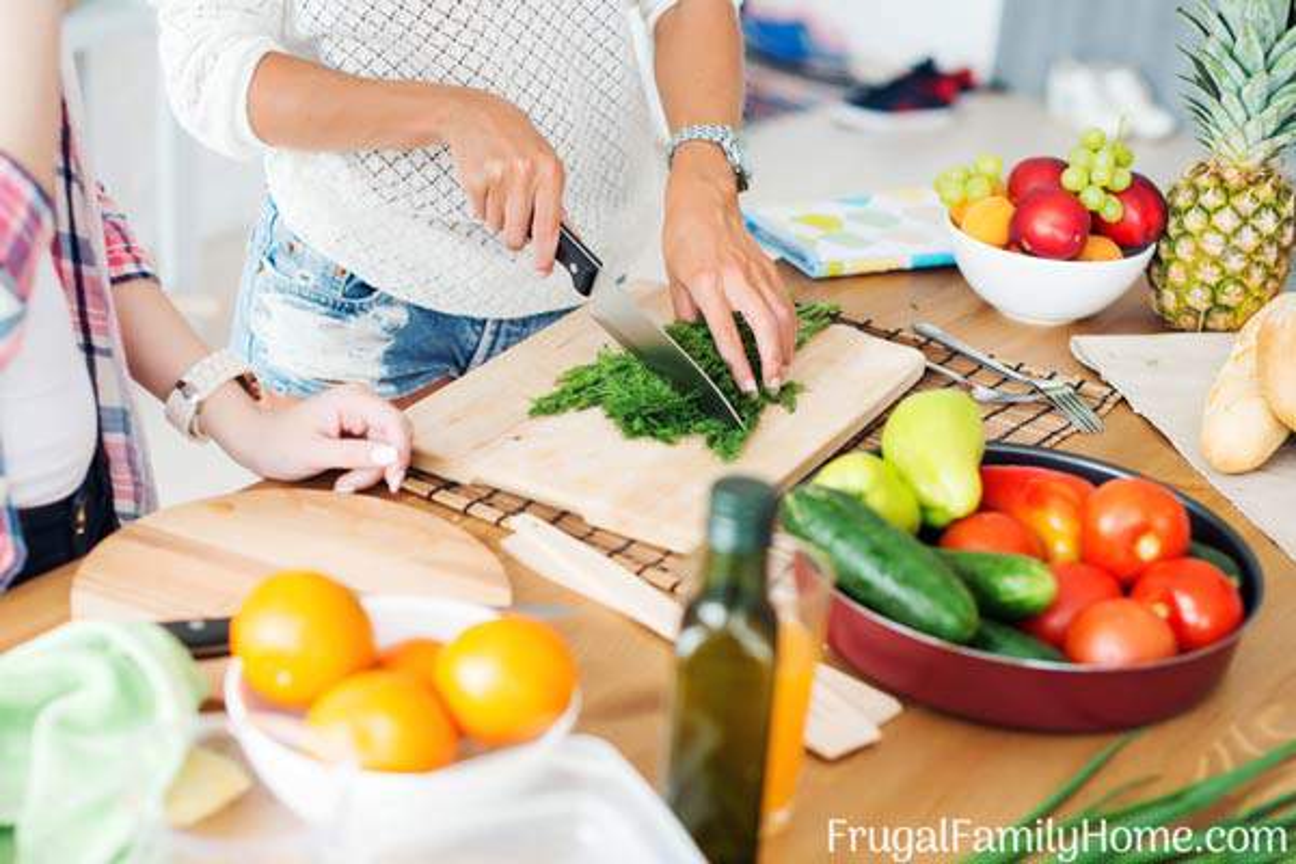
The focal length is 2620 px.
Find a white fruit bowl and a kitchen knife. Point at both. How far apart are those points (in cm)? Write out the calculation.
White fruit bowl: pixel (381, 787), depth ≈ 143.8 cm
Kitchen knife: pixel (640, 329), depth ≈ 205.2 cm
Gap across the image ≈ 30.9 cm
Depth gap = 205.2 − 143.8 = 61.4 cm
Straight-line distance = √(gap across the image² + depth gap²) = √(30.9² + 61.4²) = 68.7 cm
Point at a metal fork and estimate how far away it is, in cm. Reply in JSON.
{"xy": [1042, 385], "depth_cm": 217.7}
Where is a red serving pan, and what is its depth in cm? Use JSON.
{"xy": [1035, 679], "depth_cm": 164.4}
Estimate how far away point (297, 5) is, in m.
2.260
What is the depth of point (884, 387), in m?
2.121
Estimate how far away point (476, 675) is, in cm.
145.0
